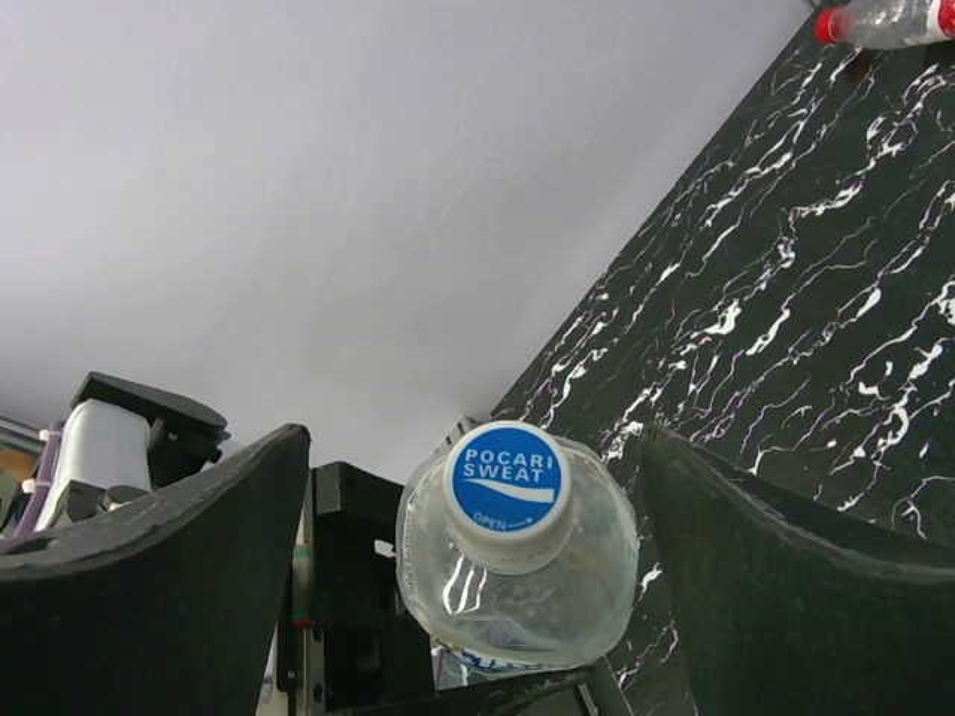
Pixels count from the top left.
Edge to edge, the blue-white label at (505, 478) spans 2.4 cm.
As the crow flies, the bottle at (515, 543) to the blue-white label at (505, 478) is 1.4 cm.
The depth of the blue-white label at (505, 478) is 13.1 cm.
